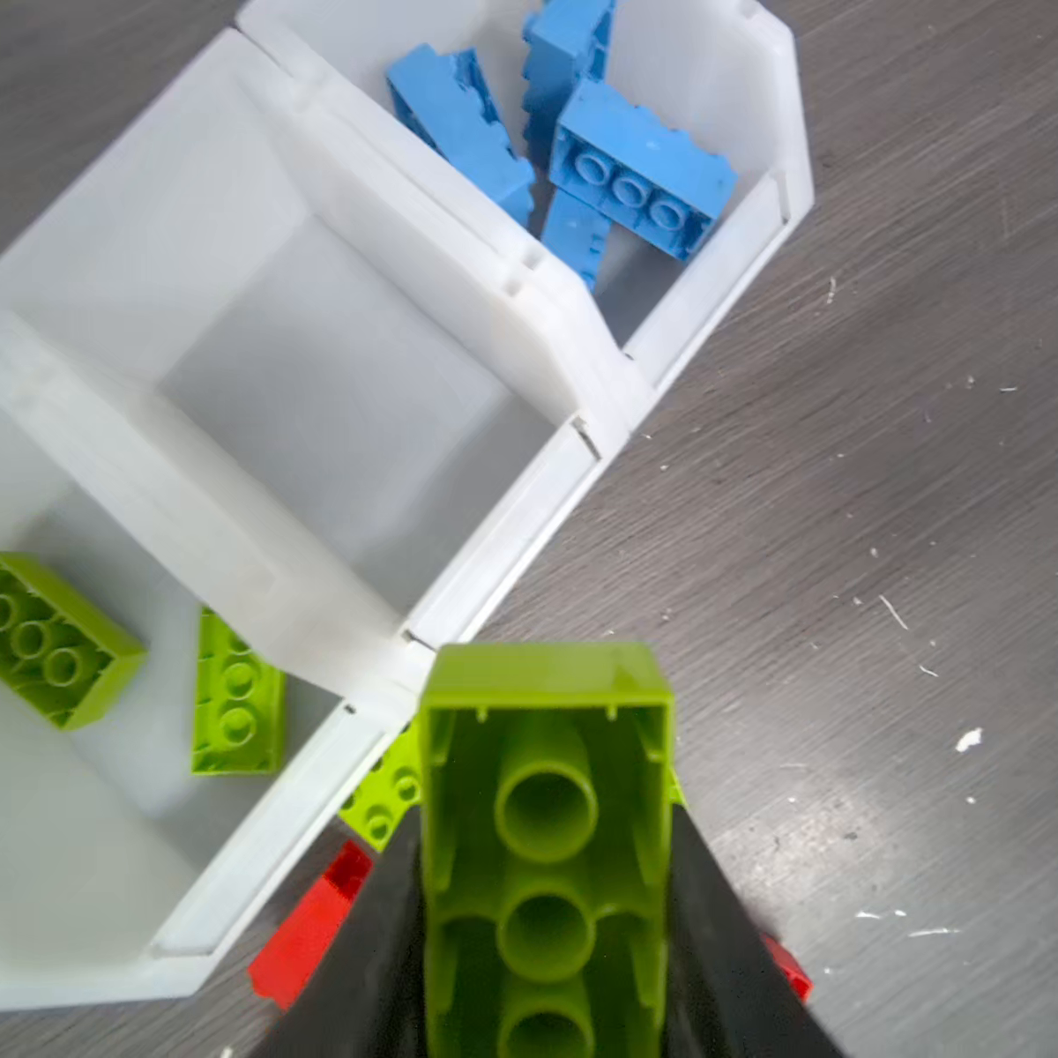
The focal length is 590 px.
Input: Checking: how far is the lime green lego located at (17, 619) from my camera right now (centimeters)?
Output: 22.2 cm
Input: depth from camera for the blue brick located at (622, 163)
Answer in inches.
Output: 8.1 in
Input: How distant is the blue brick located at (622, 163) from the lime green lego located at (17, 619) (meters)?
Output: 0.272 m
